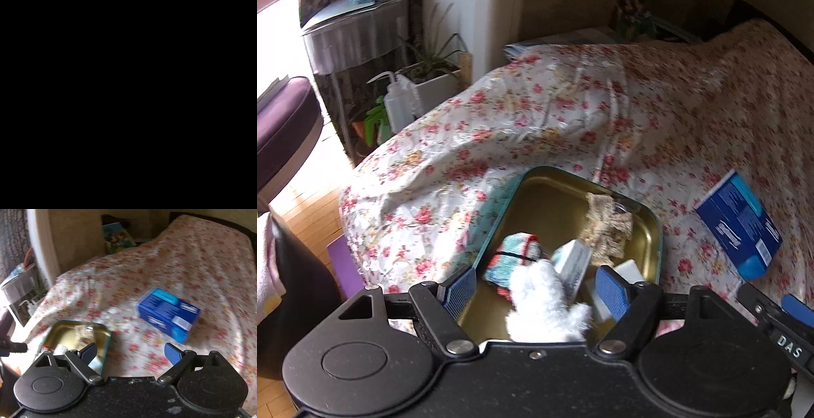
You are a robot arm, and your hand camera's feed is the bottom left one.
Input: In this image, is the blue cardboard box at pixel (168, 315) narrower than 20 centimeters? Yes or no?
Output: yes
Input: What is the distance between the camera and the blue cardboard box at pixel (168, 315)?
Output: roughly 26.6 centimeters
